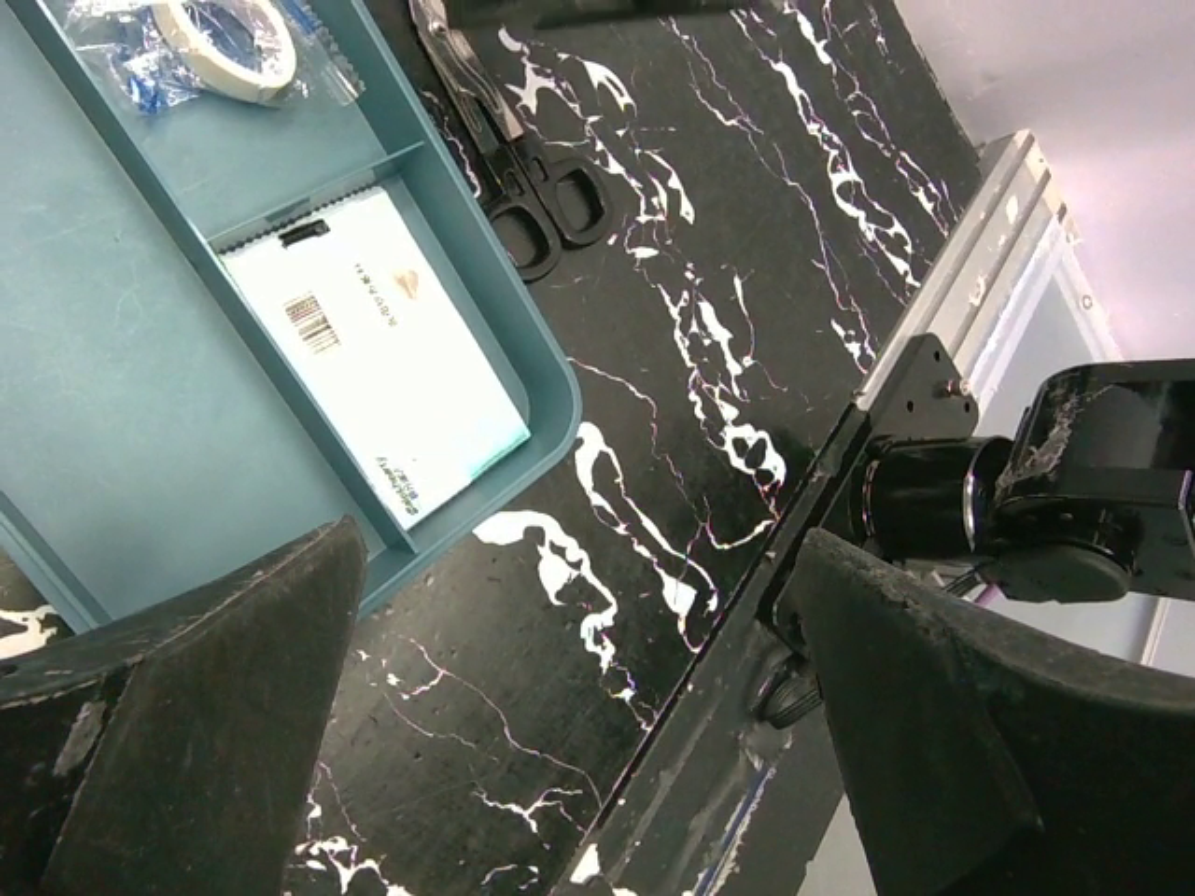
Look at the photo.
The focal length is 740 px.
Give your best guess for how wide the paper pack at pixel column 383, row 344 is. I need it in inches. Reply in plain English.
A grasp on the paper pack at pixel column 383, row 344 requires a jaw opening of about 2.2 inches.

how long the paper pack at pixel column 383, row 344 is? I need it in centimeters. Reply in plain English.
A ruler laid along the paper pack at pixel column 383, row 344 would read about 9.8 centimeters.

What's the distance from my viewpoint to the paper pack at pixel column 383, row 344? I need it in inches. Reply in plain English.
The paper pack at pixel column 383, row 344 lies at roughly 9.2 inches from the camera.

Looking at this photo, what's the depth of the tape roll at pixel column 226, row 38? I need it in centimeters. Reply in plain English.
From where the picture was taken, the tape roll at pixel column 226, row 38 is about 20.2 centimeters away.

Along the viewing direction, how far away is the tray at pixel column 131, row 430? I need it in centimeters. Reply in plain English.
The distance from the camera to the tray at pixel column 131, row 430 is 19.9 centimeters.

